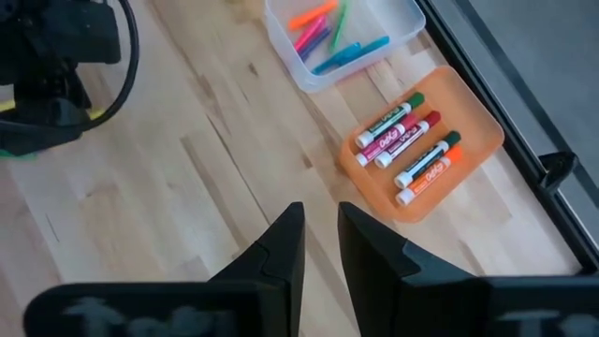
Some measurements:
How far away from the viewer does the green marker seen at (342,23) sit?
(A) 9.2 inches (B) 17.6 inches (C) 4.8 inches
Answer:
B
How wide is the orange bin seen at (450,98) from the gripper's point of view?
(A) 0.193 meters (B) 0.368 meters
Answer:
A
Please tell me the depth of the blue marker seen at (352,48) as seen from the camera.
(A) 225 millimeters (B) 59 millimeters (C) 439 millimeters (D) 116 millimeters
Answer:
C
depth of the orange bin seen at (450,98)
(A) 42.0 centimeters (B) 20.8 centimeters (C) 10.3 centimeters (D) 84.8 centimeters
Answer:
A
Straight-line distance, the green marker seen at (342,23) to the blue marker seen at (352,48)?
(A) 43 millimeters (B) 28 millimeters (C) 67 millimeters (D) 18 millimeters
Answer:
A
